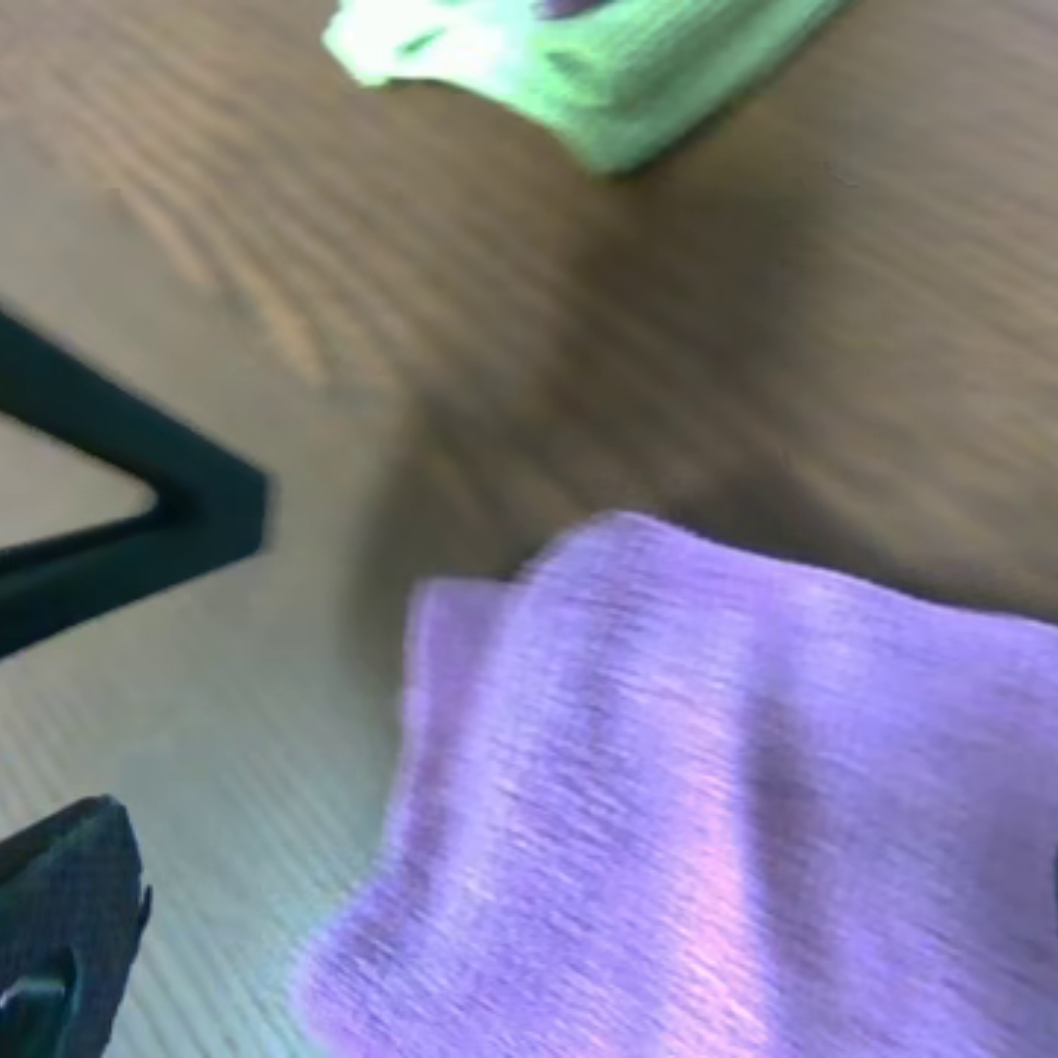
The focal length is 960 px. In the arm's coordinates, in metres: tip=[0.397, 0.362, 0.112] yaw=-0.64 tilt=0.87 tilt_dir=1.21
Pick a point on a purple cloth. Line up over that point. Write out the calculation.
Purple cloth: pixel (750, 759)
Spot straight below the gripper: (715, 895)
Offset right in the image ≈ 0.007 m
Offset up in the image ≈ 0.022 m
Image right, in the arm's axes = (cos(yaw), sin(yaw)) = (cos(-0.64), sin(-0.64)) = (0.802, -0.597)
Image up, in the arm's axes = (-sin(yaw), cos(yaw)) = (0.597, 0.802)
Move = offset right × image right + offset up × image up = 0.007 × (0.802, -0.597) + 0.022 × (0.597, 0.802) = (0.019, 0.013) m
New position = tip + move = (0.397, 0.362) + (0.019, 0.013) = (0.416, 0.375) m
Length of the move = √(0.019² + 0.013²) = 0.023 m
Lined up before the move (within 0.02 m)? 0.023 ≥ 0.02, so no
